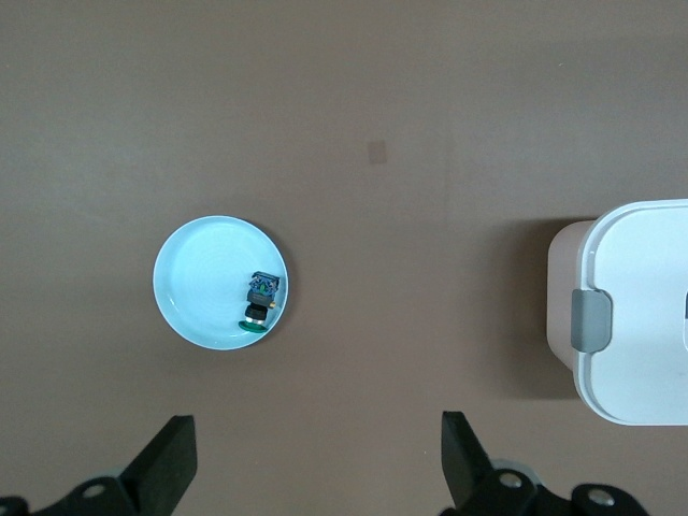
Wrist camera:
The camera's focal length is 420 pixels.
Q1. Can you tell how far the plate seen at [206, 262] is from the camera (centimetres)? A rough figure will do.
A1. 58

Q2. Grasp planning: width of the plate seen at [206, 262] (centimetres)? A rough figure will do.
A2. 18

